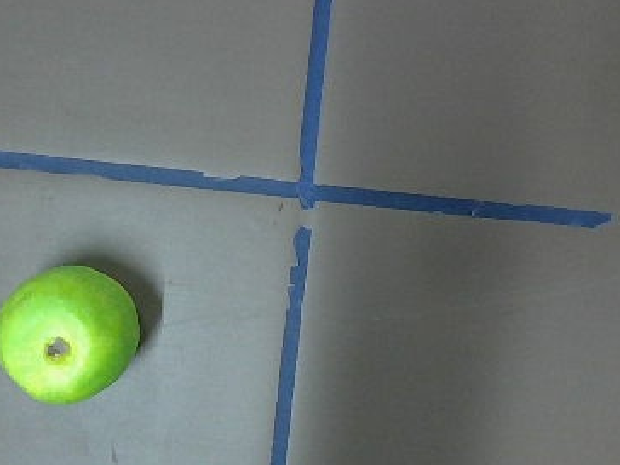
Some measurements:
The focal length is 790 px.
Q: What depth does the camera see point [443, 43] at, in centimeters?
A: 46.9 cm from the camera.
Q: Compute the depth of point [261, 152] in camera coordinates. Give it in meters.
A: It's roughly 0.473 m from the lens.
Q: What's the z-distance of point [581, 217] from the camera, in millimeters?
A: It's about 478 mm away.
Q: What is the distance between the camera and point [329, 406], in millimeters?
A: Around 487 mm.
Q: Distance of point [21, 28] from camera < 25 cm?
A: no
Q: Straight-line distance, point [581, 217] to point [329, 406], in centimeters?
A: Looks like 19.1 cm.
